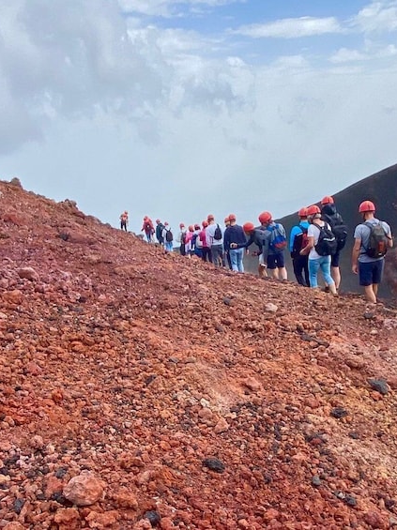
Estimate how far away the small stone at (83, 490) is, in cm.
259.8
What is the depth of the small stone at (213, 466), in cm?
301.6
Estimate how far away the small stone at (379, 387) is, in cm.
428.9
